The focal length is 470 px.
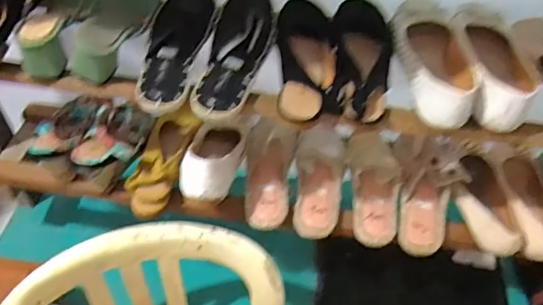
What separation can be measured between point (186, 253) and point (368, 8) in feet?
1.50

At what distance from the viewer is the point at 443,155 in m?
0.81

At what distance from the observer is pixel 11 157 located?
2.741ft

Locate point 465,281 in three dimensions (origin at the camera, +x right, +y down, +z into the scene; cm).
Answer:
(39.2, 26.3, 96.9)

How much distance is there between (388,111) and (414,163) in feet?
0.74

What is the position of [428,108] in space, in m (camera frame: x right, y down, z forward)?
(0.189, -0.052, 0.579)

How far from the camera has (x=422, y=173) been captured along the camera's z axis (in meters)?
0.77

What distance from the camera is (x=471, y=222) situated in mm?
753

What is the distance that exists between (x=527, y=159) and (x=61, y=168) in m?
0.77

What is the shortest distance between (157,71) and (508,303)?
78.2 cm

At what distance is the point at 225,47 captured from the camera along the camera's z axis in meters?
0.62

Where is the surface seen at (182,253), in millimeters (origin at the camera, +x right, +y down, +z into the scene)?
(-136, 155, 710)

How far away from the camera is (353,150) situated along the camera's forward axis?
0.83 metres

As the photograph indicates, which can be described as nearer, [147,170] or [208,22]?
[208,22]

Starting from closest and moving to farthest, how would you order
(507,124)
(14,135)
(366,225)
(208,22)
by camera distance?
1. (507,124)
2. (208,22)
3. (366,225)
4. (14,135)

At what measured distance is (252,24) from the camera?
618 mm

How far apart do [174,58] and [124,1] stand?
0.13 meters

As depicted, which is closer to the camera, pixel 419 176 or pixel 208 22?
pixel 208 22

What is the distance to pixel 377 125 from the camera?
1.982 feet

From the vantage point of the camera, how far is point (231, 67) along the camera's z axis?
2.031 feet

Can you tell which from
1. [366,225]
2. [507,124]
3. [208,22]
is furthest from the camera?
[366,225]

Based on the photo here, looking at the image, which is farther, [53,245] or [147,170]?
[53,245]

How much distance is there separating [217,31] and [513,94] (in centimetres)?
37.7
